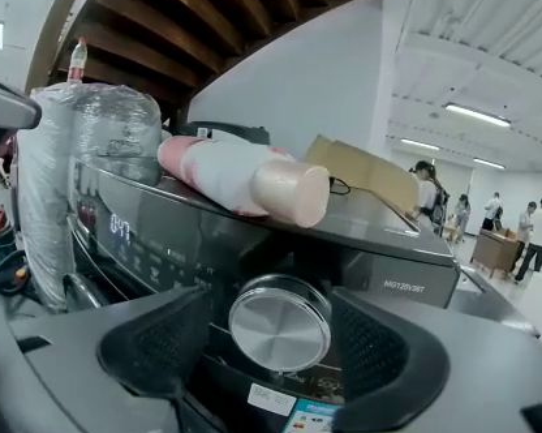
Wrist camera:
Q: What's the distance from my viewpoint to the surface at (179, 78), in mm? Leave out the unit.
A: 1325
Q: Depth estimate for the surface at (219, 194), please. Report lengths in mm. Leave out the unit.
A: 114
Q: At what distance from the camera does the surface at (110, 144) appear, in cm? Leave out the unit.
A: 56.0
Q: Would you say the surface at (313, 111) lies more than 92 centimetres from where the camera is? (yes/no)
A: Yes.
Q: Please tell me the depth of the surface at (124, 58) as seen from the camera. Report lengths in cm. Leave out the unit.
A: 88.8
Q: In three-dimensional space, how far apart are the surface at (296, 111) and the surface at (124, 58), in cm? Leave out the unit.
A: 134.1
